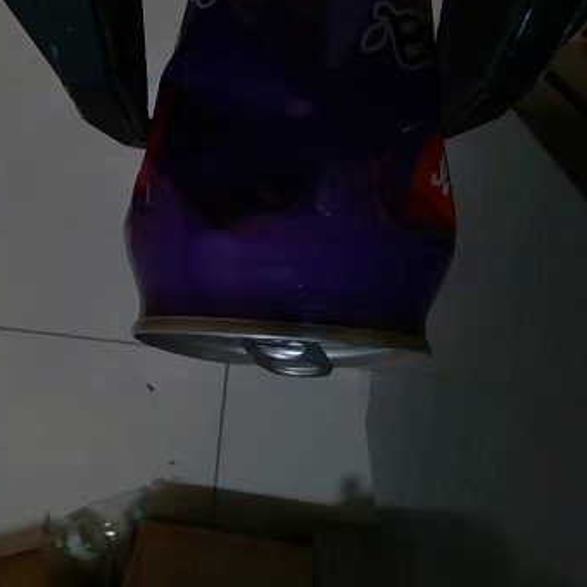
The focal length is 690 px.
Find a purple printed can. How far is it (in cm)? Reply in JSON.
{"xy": [292, 218], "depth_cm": 8.6}
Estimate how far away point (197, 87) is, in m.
0.099
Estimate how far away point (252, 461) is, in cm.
86.3
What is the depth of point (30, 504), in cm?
92.9
